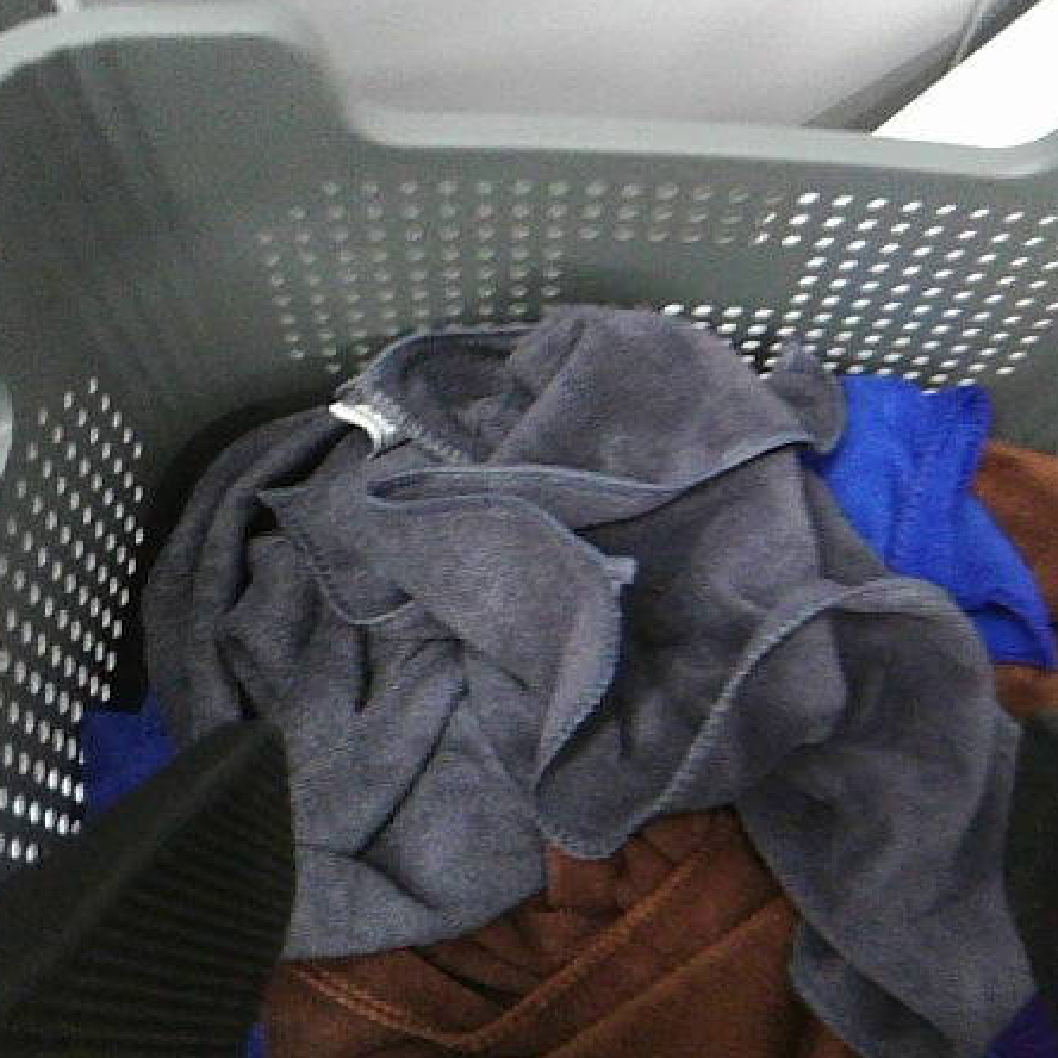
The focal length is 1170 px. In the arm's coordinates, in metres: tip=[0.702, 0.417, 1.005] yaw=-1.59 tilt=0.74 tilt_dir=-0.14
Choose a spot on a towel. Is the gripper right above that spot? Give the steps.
Towel: pixel (608, 666)
Spot straight below the gripper: (537, 890)
Offset right in the picture ≈ 0.011 m
Offset up in the picture ≈ 0.048 m
Picture right, in the arm's axes = (cos(yaw), sin(yaw)) = (cos(-1.59), sin(-1.59)) = (-0.019, -1.000)
Picture up, in the arm's axes = (-sin(yaw), cos(yaw)) = (1.000, -0.019)
Move = offset right × picture right + offset up × picture up = 0.011 × (-0.019, -1.000) + 0.048 × (1.000, -0.019) = (0.048, -0.012) m
New position = tip + move = (0.702, 0.417) + (0.048, -0.012) = (0.750, 0.405) m
Length of the move = √(0.048² + (-0.012)²) = 0.049 m
Lined up (within 0.02 m)? 0.049 ≥ 0.02, so no
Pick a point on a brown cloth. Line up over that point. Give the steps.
Brown cloth: pixel (608, 978)
Spot straight below the gripper: (537, 890)
Offset right in the picture ≈ 0.018 m
Offset up in the picture ≈ -0.021 m
Picture right, in the arm's axes = (cos(yaw), sin(yaw)) = (cos(-1.59), sin(-1.59)) = (-0.019, -1.000)
Picture up, in the arm's axes = (-sin(yaw), cos(yaw)) = (1.000, -0.019)
Move = offset right × picture right + offset up × picture up = 0.018 × (-0.019, -1.000) + (-0.021) × (1.000, -0.019) = (-0.021, -0.018) m
New position = tip + move = (0.702, 0.417) + (-0.021, -0.018) = (0.681, 0.399) m
Length of the move = √((-0.021)² + (-0.018)²) = 0.028 m
Lined up before the move (within 0.02 m)? 0.028 ≥ 0.02, so no
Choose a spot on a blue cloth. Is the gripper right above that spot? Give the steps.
Blue cloth: pixel (916, 484)
Spot straight below the gripper: (537, 890)
Offset right in the picture ≈ 0.117 m
Offset up in the picture ≈ 0.126 m
Picture right, in the arm's axes = (cos(yaw), sin(yaw)) = (cos(-1.59), sin(-1.59)) = (-0.019, -1.000)
Picture up, in the arm's axes = (-sin(yaw), cos(yaw)) = (1.000, -0.019)
Move = offset right × picture right + offset up × picture up = 0.117 × (-0.019, -1.000) + 0.126 × (1.000, -0.019) = (0.124, -0.119) m
New position = tip + move = (0.702, 0.417) + (0.124, -0.119) = (0.826, 0.298) m
Length of the move = √(0.124² + (-0.119)²) = 0.172 m
Lined up (within 0.02 m)? 0.172 ≥ 0.02, so no
